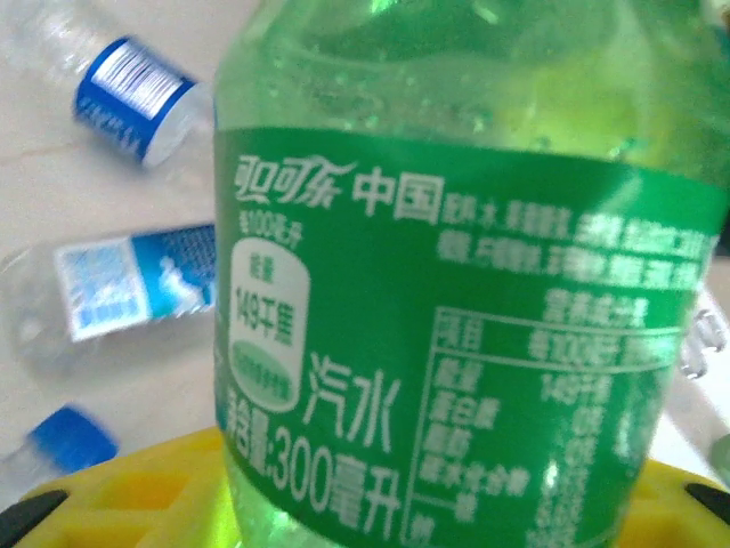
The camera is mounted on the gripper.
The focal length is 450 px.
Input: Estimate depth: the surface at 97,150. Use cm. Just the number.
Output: 26.1
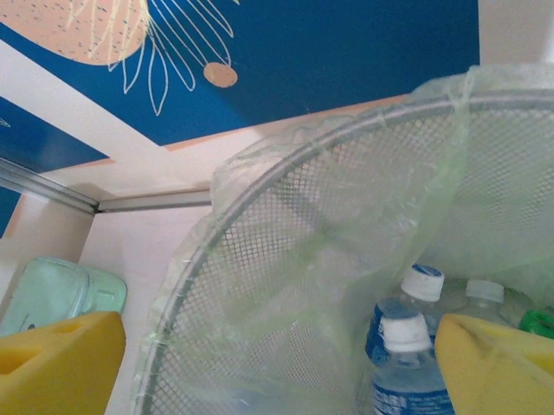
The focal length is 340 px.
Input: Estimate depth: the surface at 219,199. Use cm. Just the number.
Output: 17.5
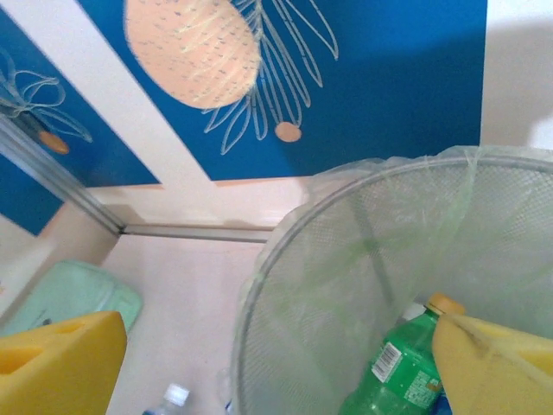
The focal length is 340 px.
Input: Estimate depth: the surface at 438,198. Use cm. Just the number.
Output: 26.2
